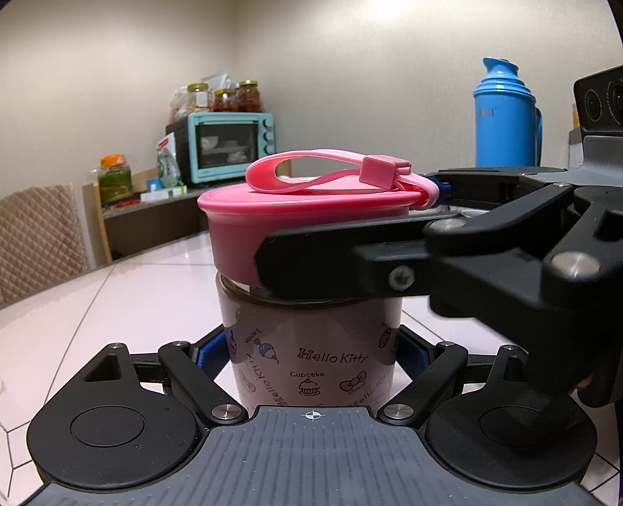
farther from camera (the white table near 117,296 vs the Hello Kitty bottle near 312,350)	the white table
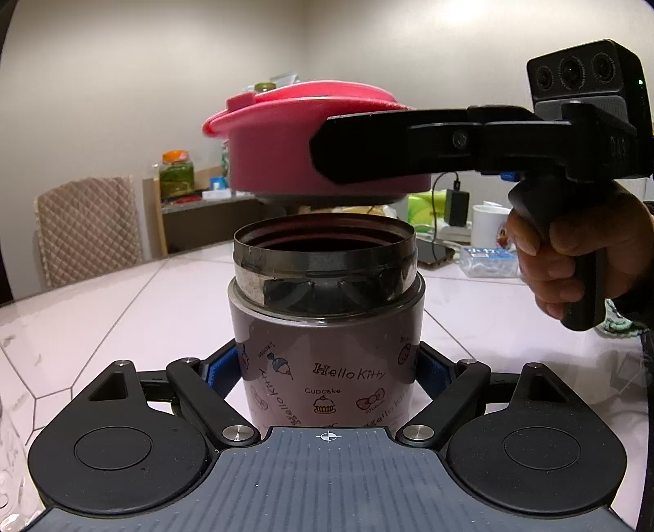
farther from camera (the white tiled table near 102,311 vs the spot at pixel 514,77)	the spot at pixel 514,77
